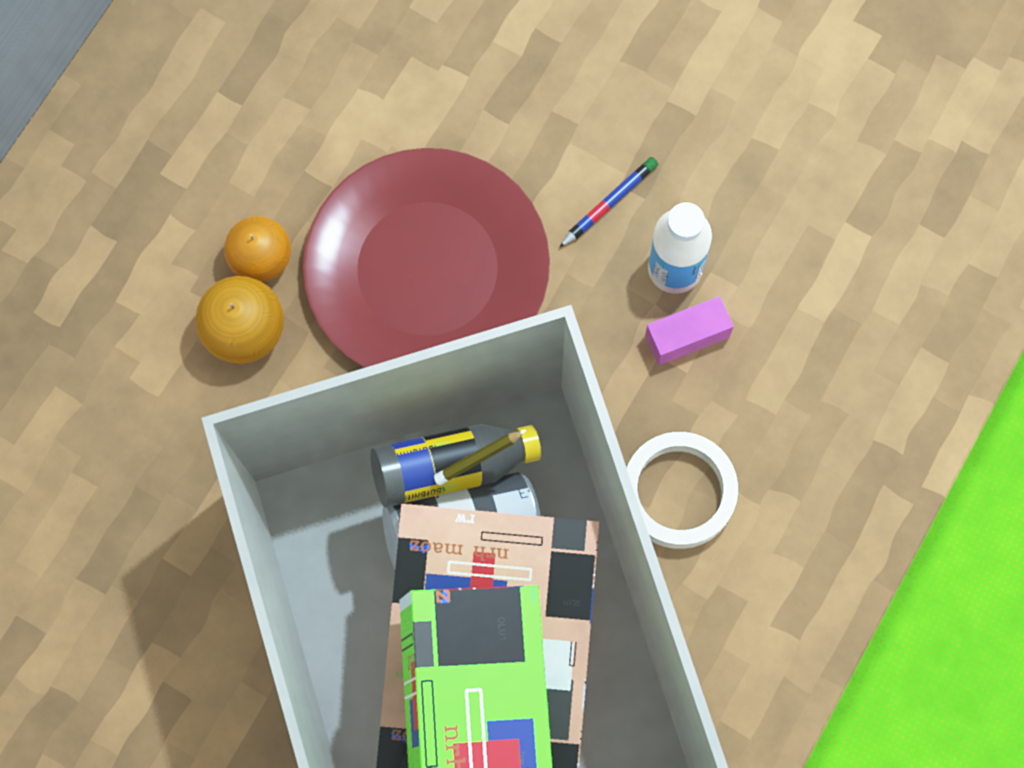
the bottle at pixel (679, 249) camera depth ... 1.55 metres.
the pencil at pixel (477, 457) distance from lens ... 1.44 metres.
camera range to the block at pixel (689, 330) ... 1.60 metres.
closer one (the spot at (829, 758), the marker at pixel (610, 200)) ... The marker at pixel (610, 200).
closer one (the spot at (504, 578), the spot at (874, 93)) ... The spot at (504, 578).
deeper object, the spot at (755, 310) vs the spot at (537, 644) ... The spot at (755, 310).
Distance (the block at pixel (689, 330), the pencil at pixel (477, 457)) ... 0.27 metres.
